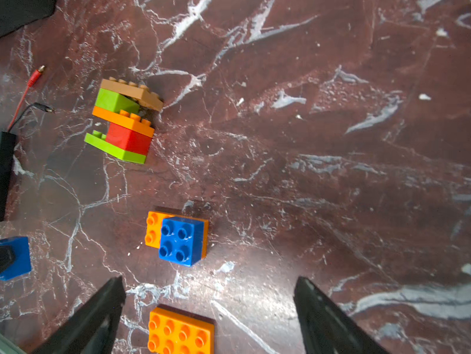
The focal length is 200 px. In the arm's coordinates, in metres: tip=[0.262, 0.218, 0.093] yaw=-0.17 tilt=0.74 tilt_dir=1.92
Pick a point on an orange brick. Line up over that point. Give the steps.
Orange brick: at (181, 334)
Where the gripper would land: (248, 254)
Error right in the picture ~ -0.060 m
Error up in the picture ~ -0.068 m
Picture right, in the arm's axes = (cos(yaw), sin(yaw)) = (cos(-0.17), sin(-0.17)) = (0.986, -0.169)
Picture up, in the arm's axes = (-sin(yaw), cos(yaw)) = (0.169, 0.986)
Move = error right * picture right + error up * picture up = -0.060 * (0.986, -0.169) + (-0.068) * (0.169, 0.986) = (-0.071, -0.057) m
Goal = tip + move = (0.262, 0.218) + (-0.071, -0.057) = (0.191, 0.161) m
Length of the move = sqrt((-0.071)**2 + (-0.057)**2) = 0.091 m
Lined up already (within 0.02 m)? 0.091 >= 0.02, so no
